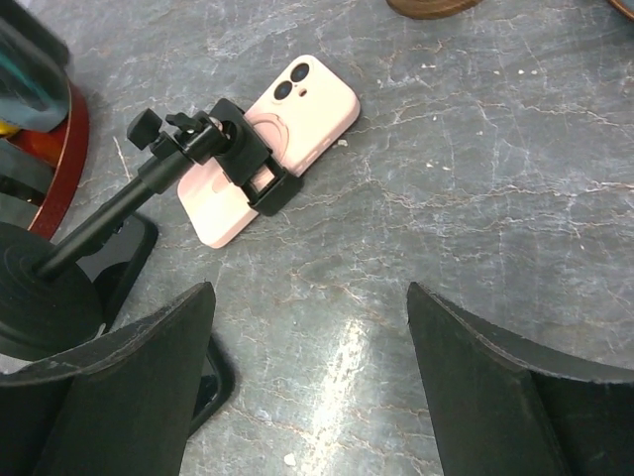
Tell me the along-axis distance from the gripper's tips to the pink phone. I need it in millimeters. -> 163 mm
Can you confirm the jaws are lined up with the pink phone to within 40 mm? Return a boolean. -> true
